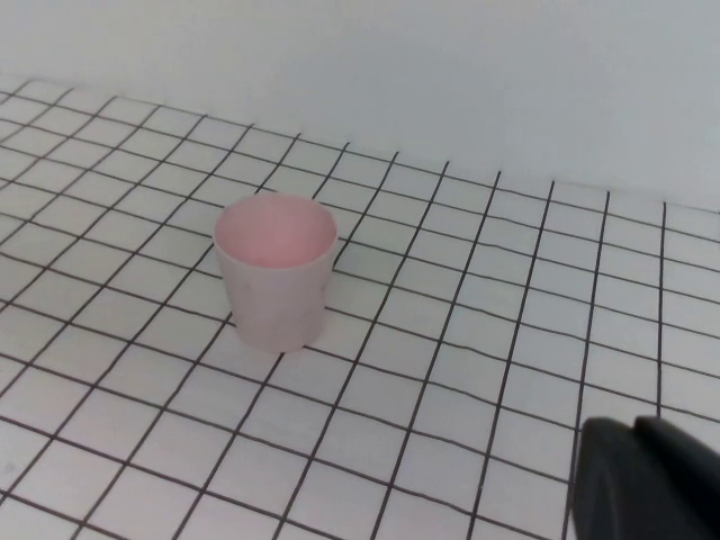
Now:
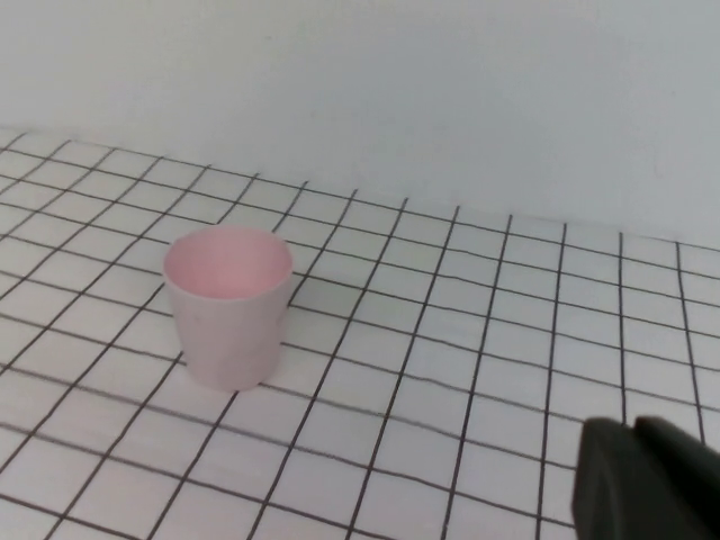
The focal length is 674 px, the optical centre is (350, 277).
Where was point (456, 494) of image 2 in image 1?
[491, 458]
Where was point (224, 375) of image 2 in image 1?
[272, 337]
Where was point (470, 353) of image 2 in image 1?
[509, 323]
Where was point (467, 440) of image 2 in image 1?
[503, 407]
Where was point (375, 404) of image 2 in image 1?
[414, 369]
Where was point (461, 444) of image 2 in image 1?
[497, 411]
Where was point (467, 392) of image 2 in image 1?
[504, 360]
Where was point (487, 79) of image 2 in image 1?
[536, 46]
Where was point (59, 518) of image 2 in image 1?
[122, 464]
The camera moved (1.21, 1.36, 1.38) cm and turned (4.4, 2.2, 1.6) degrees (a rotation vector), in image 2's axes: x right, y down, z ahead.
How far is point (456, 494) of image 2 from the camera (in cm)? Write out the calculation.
In image 1: (491, 458)
Lens distortion: small
Without the rotation = (491, 458) rotated by (-4.4, -2.2, -1.6) degrees = (473, 509)
Shift in x = 473 - 456 = 17 px
Pixels from centre = 473 - 350 = 123 px
Depth = (focal length * move right - pixels from centre * move ahead) / shift = (674 * 1.21 - 123 * 1.38) / 17 = (815.54 - 169.74) / 17 = 645.8 / 17 = 38.0 cm
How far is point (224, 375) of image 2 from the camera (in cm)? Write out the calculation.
In image 1: (272, 337)
Lens distortion: small
Without the rotation = (272, 337) rotated by (-4.4, -2.2, -1.6) degrees = (247, 393)
Shift in x = 247 - 224 = 23 px
Pixels from centre = 247 - 350 = -103 px
Depth = (focal length * move right - pixels from centre * move ahead) / shift = (674 * 1.21 - (-103) * 1.38) / 23 = (815.54 - (-142.14)) / 23 = 957.68 / 23 = 41.6 cm
